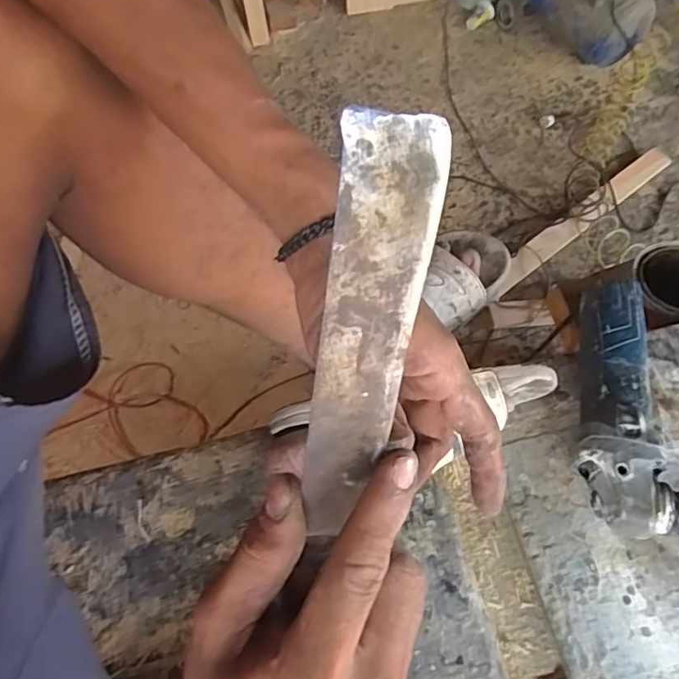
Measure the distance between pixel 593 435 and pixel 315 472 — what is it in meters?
0.38

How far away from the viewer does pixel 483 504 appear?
27.4 centimetres

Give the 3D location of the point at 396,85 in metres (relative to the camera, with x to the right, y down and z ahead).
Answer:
(0.194, -0.848, 1.859)

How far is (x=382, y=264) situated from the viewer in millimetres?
161

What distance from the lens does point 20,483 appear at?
0.35 meters

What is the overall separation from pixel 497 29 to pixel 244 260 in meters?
2.04

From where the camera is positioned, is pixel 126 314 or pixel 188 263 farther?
pixel 126 314

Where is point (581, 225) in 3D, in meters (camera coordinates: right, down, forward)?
(0.673, -0.319, 1.548)

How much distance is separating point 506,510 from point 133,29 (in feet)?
1.62

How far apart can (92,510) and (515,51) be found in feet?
6.83

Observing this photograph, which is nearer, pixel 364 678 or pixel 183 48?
pixel 364 678

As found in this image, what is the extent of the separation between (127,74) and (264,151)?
71 millimetres

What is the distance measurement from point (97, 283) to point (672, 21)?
204.7cm

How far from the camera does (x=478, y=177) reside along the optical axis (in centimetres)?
170.1

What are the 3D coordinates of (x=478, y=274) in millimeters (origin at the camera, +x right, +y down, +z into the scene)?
(154, -72, 619)

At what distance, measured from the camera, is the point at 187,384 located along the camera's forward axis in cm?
142.2

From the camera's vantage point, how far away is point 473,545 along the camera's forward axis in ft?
1.79

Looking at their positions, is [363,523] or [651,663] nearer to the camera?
[363,523]

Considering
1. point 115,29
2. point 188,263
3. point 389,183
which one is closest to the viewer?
point 389,183

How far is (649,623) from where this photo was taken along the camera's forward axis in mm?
499

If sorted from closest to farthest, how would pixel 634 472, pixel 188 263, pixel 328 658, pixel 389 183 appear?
pixel 389 183 → pixel 328 658 → pixel 188 263 → pixel 634 472

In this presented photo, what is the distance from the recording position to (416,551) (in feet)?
1.74

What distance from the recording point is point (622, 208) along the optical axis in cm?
162.5
